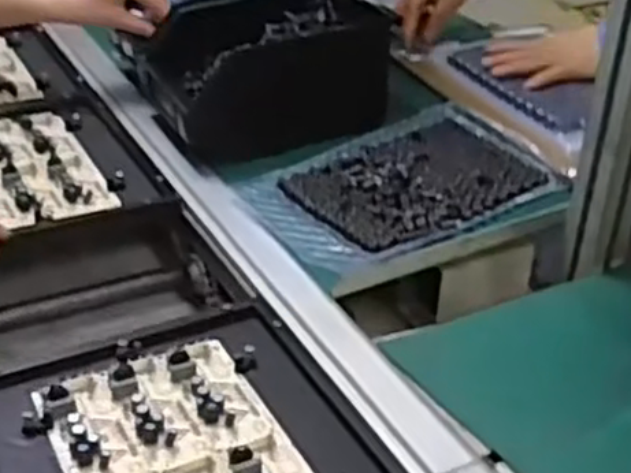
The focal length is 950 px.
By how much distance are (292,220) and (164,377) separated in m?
0.20

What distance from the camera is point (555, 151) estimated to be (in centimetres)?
88.3

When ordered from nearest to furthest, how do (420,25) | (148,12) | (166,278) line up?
1. (166,278)
2. (148,12)
3. (420,25)

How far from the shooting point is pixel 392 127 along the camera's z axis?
91.8cm

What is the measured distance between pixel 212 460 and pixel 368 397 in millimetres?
117

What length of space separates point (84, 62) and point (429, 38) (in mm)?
388

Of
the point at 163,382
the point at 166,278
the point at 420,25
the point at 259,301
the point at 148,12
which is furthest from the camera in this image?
the point at 420,25

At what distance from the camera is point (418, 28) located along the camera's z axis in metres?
1.06

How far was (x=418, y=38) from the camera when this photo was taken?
1071mm

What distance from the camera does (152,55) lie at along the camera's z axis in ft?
3.04

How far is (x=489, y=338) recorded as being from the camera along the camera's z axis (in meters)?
0.71

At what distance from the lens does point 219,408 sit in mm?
621

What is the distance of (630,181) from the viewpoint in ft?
2.48

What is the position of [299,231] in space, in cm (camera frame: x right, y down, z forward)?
(-1.3, -0.4, 78.4)

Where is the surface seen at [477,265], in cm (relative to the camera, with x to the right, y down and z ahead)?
(14.7, 2.7, 86.0)

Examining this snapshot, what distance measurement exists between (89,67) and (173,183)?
0.923 feet

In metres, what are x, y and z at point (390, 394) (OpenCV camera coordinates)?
(0.051, 0.107, 0.639)

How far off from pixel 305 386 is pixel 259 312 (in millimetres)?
82

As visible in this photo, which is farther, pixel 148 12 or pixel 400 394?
pixel 148 12

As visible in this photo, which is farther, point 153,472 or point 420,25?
point 420,25

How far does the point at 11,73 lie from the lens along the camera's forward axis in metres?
1.03

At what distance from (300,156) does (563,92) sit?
268 millimetres

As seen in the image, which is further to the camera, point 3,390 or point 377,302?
point 377,302
